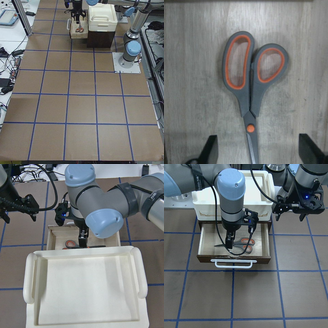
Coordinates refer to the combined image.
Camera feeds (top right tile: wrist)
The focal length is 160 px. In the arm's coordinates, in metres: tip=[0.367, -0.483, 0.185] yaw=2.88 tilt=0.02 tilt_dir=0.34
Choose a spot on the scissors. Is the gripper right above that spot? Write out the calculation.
Scissors: at (250, 78)
Spot straight below the gripper: (255, 121)
Error right in the picture ~ -0.006 m
Error up in the picture ~ 0.057 m
Picture right, in the arm's axes = (cos(yaw), sin(yaw)) = (cos(2.88), sin(2.88)) = (-0.966, 0.259)
Picture up, in the arm's axes = (-sin(yaw), cos(yaw)) = (-0.259, -0.966)
Move = error right * picture right + error up * picture up = -0.006 * (-0.966, 0.259) + 0.057 * (-0.259, -0.966) = (-0.009, -0.057) m
New position = tip + move = (0.367, -0.483) + (-0.009, -0.057) = (0.358, -0.540) m
Length of the move = sqrt((-0.009)**2 + (-0.057)**2) = 0.058 m
Lined up (within 0.02 m)? 0.058 >= 0.02, so no
